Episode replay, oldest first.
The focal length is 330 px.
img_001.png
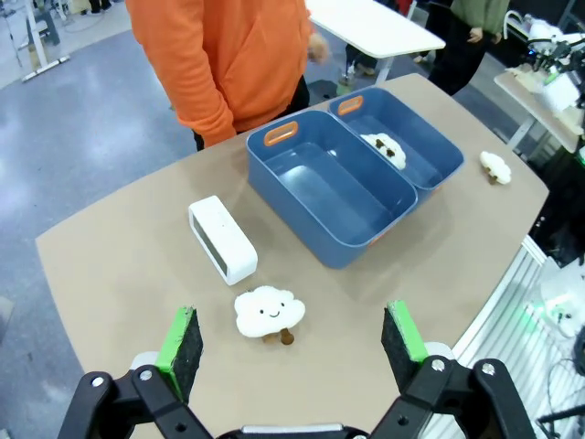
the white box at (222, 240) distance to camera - 47 cm
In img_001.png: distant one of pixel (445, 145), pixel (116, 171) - Pixel (116, 171)
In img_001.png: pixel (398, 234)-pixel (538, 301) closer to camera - Pixel (398, 234)
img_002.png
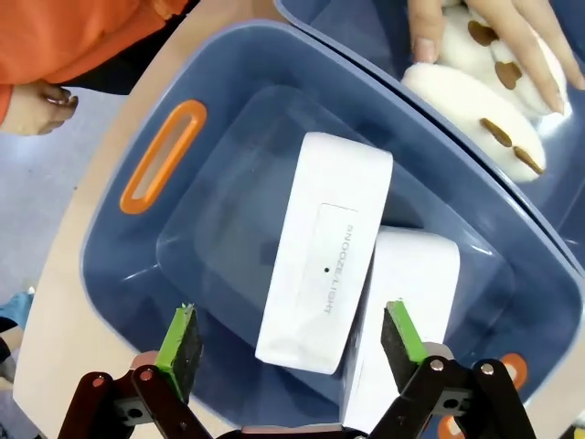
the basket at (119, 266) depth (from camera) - 21 cm
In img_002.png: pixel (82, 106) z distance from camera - 121 cm
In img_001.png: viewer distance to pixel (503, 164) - 76 cm
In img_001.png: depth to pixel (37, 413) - 95 cm
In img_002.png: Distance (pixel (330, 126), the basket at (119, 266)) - 18 cm
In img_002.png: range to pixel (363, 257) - 16 cm
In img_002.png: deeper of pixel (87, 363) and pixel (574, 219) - Pixel (87, 363)
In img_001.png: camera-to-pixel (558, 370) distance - 64 cm
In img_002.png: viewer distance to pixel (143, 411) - 9 cm
